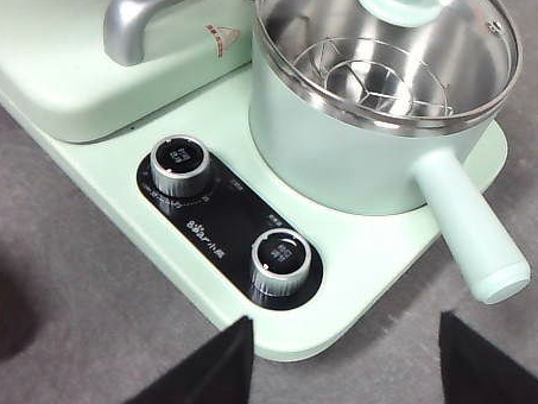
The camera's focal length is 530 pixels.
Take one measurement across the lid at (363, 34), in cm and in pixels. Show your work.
Real size: about 15.3 cm
Endpoints: (256, 30), (518, 41)
Size in pixels = sqrt((518 - 256)^2 + (41 - 30)^2) = 262 px
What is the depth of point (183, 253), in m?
0.303
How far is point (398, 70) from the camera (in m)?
0.361
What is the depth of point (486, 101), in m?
0.313
